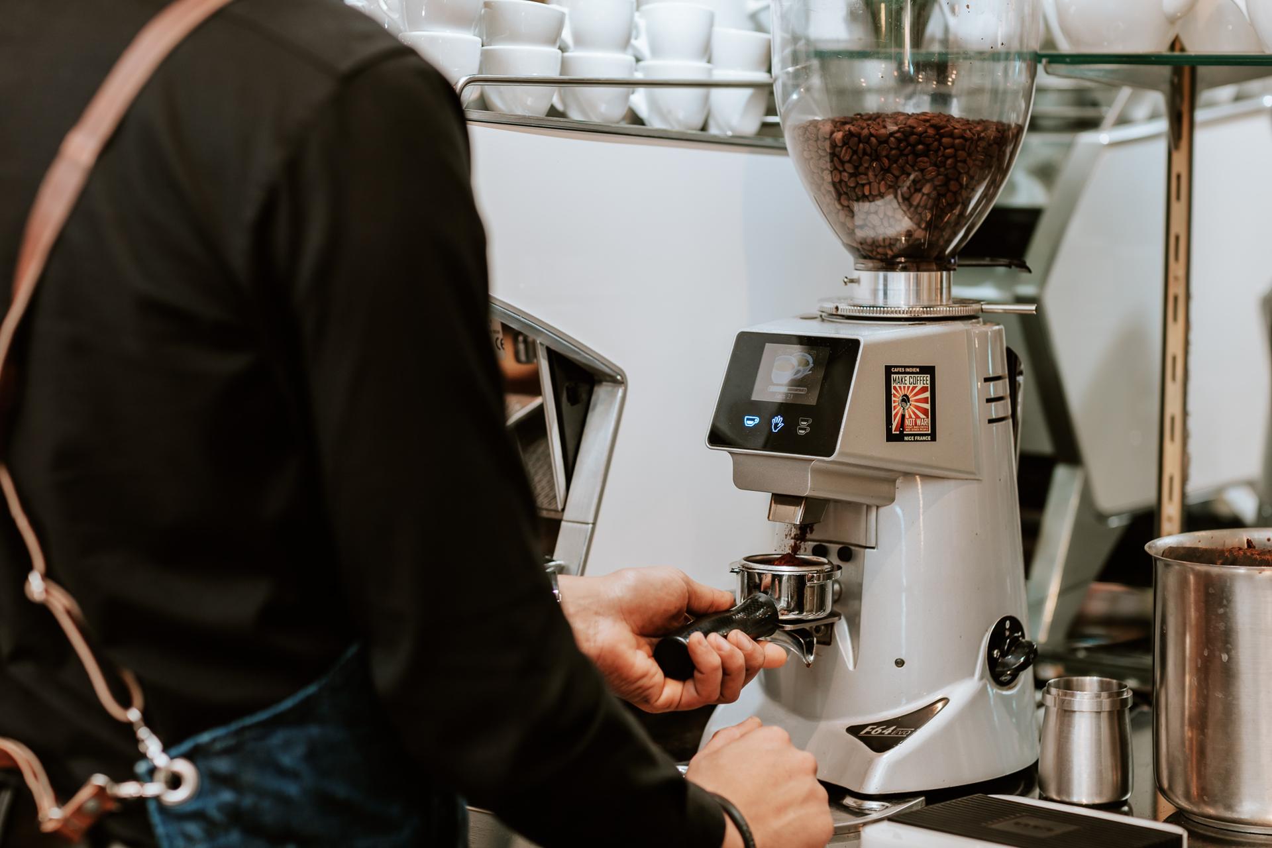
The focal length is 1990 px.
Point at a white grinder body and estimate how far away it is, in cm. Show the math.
Pixel: (894, 539)
Edge pixels: (856, 322), (929, 787)
Size in the image = √((929 - 856)² + (787 - 322)²) = 471 px
Physical size ≈ 38.7 cm
Distance from the camera = focal length × physical size / size in the image = 1990 × 38.7 / 471 = 163.5 cm
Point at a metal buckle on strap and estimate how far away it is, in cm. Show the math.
Pixel: (161, 769)
Edge pixels: (128, 709), (179, 803)
Size in the image = √((179 - 128)² + (803 - 709)²) = 107 px
Physical size ≈ 6.2 cm
Distance from the camera = focal length × physical size / size in the image = 1990 × 6.2 / 107 = 115.3 cm
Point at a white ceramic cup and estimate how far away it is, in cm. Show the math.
Pixel: (519, 67)
Edge pixels: (481, 71), (558, 74)
Size in the image = √((558 - 481)² + (74 - 71)²) = 77 px
Physical size ≈ 6.8 cm
Distance from the camera = focal length × physical size / size in the image = 1990 × 6.8 / 77 = 175.7 cm
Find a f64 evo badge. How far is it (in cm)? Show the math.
Pixel: (894, 727)
Edge pixels: (860, 740), (949, 701)
Size in the image = √((949 - 860)² + (740 - 701)²) = 97 px
Physical size ≈ 8.0 cm
Distance from the camera = focal length × physical size / size in the image = 1990 × 8.0 / 97 = 164.1 cm
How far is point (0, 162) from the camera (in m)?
1.128
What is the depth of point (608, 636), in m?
1.547
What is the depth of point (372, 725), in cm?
117.8
